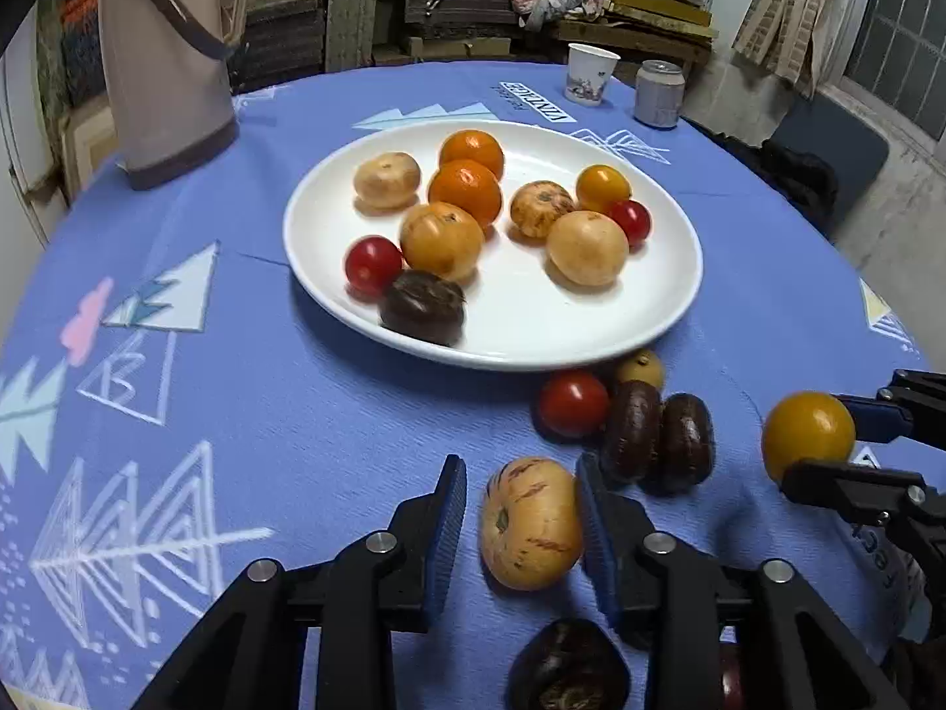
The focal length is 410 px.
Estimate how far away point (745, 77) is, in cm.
114.7
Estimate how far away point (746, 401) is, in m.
0.206
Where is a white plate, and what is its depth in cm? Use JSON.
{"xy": [524, 322], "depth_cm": 20.7}
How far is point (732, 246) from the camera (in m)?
0.303
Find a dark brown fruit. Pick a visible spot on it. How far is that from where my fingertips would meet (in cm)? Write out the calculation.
Where the fingertips would meet: at (520, 470), depth: about 13.1 cm
Dark brown fruit: at (634, 420), depth: about 14.6 cm
Ahead = object depth - fingertip depth = 14.6 - 13.1 = 1.5 cm
Right of the fingertips: about 4.3 cm
Down from the fingertips: about -1.4 cm
Distance = sqrt(ahead^2 + right^2 + down^2) = sqrt(1.5^2 + 4.3^2 + (-1.4)^2) = 4.8 cm
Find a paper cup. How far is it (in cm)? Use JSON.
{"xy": [590, 69], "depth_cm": 43.0}
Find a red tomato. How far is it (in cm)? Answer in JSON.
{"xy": [374, 259], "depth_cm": 18.1}
